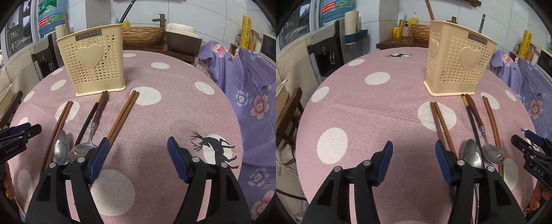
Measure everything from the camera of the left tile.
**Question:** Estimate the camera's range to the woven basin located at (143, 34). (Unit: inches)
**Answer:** 21.5 in

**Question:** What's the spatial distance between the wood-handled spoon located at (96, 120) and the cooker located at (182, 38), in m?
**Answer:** 0.587 m

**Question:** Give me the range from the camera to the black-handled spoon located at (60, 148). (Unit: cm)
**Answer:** 12.6 cm

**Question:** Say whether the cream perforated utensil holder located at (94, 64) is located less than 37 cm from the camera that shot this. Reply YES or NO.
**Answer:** YES

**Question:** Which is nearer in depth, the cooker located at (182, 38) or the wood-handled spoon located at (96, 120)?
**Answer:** the wood-handled spoon

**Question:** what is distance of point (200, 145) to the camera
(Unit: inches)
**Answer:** 5.8 in

